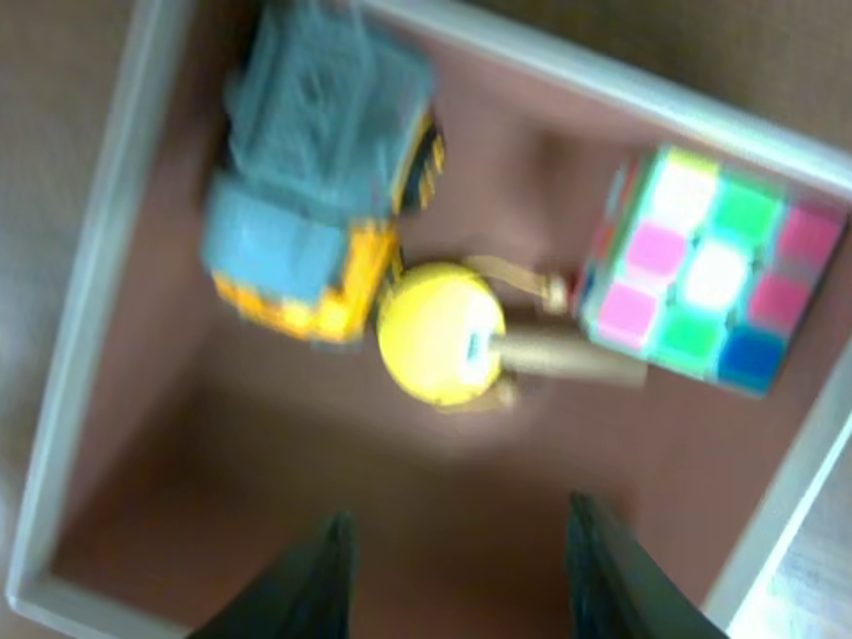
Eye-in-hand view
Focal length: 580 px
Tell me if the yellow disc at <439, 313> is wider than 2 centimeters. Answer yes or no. Yes
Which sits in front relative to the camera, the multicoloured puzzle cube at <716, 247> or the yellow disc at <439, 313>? The multicoloured puzzle cube
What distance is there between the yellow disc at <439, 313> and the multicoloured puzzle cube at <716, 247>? 100 millimeters
